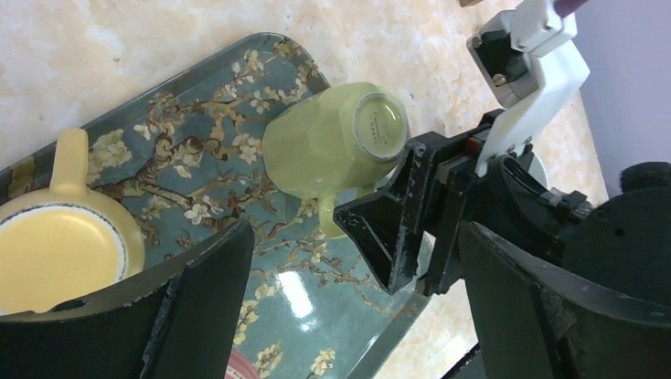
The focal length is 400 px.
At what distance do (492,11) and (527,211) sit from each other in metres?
0.446

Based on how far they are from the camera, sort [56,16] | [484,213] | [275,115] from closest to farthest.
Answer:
[484,213] → [56,16] → [275,115]

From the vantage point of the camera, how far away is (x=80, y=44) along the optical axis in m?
0.281

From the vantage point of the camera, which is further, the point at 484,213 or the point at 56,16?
the point at 56,16

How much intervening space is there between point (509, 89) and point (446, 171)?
0.153 feet

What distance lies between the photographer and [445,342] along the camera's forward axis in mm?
442

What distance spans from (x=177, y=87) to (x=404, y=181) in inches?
7.70

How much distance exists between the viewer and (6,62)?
260 millimetres

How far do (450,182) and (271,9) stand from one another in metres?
0.261

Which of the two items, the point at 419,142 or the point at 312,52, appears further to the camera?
the point at 312,52

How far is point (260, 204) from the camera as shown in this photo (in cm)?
33.5

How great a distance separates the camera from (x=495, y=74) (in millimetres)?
177

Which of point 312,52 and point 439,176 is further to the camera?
point 312,52

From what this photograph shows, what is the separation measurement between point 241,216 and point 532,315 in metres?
0.266

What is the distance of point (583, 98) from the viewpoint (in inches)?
27.31

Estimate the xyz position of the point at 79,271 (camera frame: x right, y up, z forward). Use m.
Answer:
(-0.114, -0.037, 0.181)

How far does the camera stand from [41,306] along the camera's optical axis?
0.173 metres

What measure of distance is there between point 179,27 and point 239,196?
143mm

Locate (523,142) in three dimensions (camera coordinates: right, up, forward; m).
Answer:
(0.098, 0.025, 0.201)

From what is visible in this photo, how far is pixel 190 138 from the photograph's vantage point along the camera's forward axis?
1.019 ft

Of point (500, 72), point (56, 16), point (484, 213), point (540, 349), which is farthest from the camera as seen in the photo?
point (56, 16)

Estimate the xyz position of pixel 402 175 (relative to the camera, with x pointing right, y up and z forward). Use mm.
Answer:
(36, 7, 208)

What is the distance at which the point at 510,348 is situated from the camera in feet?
0.330
